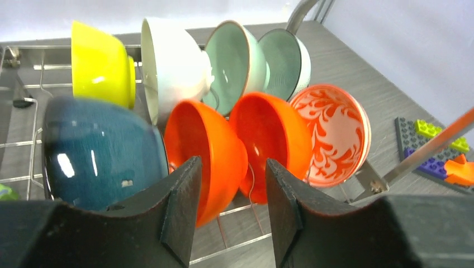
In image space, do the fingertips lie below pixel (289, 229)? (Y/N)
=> N.
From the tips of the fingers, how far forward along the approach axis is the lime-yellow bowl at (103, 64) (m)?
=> Around 0.101 m to go.
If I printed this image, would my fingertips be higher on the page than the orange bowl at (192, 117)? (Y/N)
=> N.
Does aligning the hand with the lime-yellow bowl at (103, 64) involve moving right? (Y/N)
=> N
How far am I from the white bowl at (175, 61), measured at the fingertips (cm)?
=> Close to 13.3 cm.
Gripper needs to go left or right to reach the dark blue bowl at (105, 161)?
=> Left, I think.
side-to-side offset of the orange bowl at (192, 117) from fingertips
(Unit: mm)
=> 39 mm to the left to line up with the orange bowl at (192, 117).
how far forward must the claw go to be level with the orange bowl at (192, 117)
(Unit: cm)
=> Around 7.4 cm forward.
